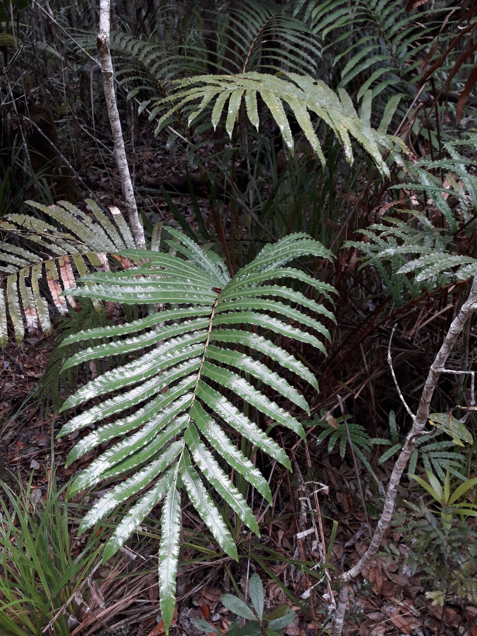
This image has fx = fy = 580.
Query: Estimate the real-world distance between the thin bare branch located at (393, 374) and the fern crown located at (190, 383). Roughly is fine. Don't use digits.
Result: forty centimetres
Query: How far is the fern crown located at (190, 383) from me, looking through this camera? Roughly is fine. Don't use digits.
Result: ninety-seven centimetres
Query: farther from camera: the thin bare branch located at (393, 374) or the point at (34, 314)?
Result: the point at (34, 314)
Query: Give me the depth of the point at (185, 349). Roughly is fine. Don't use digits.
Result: one hundred four centimetres
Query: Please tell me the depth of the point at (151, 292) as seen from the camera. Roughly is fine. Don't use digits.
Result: one hundred ten centimetres
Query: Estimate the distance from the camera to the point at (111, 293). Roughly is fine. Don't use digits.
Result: one hundred nine centimetres
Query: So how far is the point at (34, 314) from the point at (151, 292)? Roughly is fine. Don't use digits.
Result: forty-three centimetres
